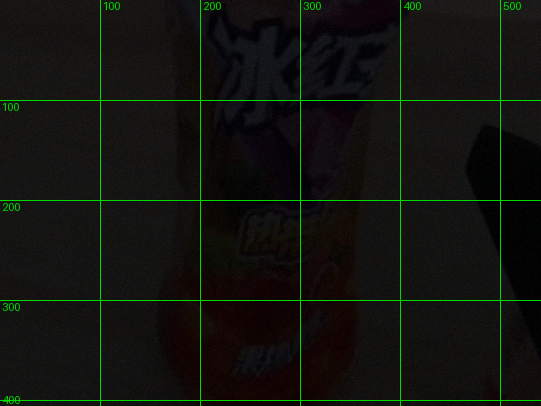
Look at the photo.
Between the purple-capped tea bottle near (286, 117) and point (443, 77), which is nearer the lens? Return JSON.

{"estimate": "purple-capped tea bottle near (286, 117)"}

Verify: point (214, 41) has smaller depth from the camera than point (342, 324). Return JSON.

{"estimate": true}

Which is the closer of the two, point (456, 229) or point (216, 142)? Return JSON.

{"estimate": "point (216, 142)"}

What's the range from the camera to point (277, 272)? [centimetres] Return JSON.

{"estimate_cm": 20.1}

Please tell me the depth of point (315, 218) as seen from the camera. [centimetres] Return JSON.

{"estimate_cm": 19.2}

